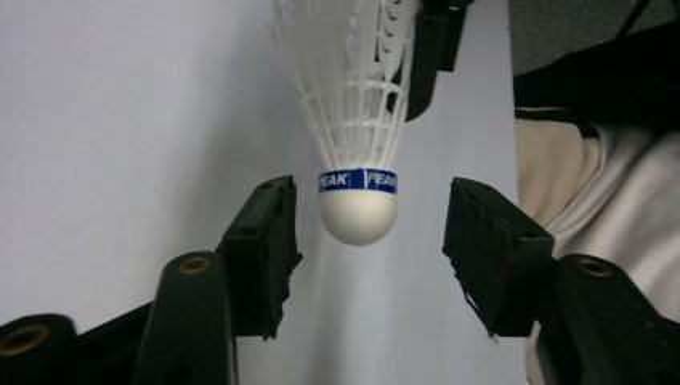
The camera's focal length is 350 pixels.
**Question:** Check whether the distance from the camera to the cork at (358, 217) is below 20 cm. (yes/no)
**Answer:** yes

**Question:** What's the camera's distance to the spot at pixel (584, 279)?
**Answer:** approx. 6.4 cm

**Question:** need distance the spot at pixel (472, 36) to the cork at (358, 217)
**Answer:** approx. 20.6 cm

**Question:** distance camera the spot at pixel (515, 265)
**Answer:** approx. 7.3 cm

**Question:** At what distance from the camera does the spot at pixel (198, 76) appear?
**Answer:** approx. 22.9 cm

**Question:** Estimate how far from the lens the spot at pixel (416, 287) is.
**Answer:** approx. 19.2 cm

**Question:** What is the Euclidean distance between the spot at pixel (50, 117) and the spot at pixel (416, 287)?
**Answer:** approx. 24.7 cm

